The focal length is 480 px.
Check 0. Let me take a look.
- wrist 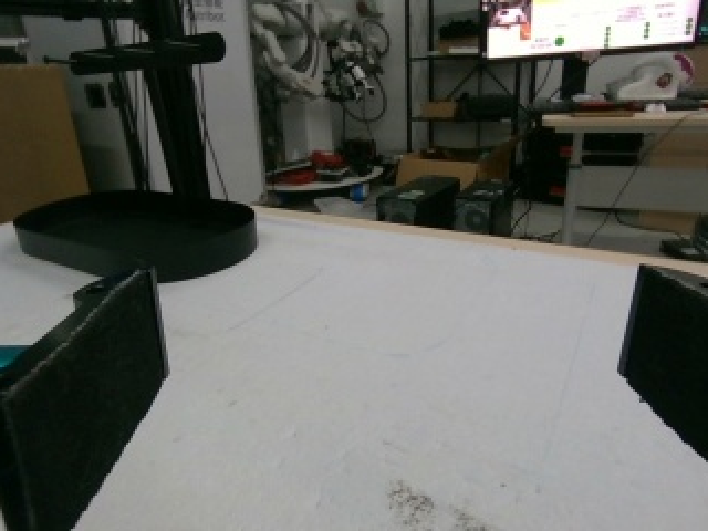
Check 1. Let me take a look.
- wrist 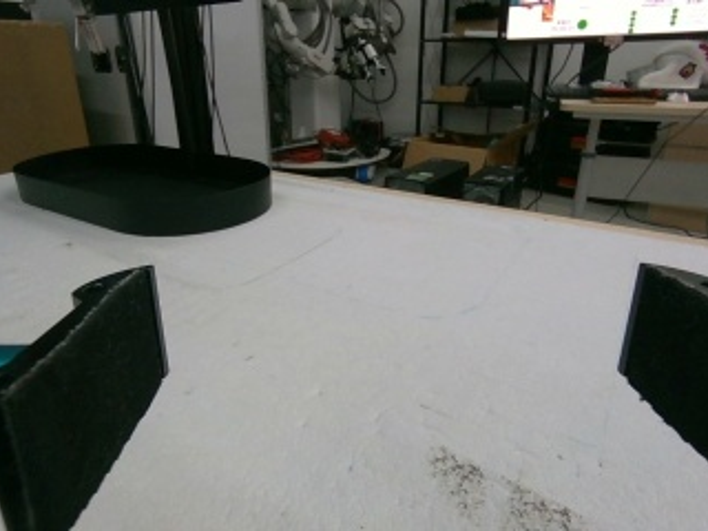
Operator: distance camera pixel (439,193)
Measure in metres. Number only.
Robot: 1.72
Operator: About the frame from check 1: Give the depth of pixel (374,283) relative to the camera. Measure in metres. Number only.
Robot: 0.30
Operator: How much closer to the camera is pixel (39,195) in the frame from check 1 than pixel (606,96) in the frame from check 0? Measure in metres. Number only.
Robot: 1.11
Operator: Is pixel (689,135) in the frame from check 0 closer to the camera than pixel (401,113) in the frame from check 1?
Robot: Yes.
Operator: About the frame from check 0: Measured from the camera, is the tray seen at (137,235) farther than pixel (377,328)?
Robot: Yes.
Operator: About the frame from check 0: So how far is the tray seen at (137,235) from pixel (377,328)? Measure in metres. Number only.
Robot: 0.33
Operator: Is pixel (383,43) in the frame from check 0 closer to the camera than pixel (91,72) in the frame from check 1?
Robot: No.
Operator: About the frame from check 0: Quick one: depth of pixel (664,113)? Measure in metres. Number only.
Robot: 1.23
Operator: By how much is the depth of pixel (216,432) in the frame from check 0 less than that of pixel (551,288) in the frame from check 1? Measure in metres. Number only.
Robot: 0.06
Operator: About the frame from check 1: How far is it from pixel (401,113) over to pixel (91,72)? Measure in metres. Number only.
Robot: 1.93
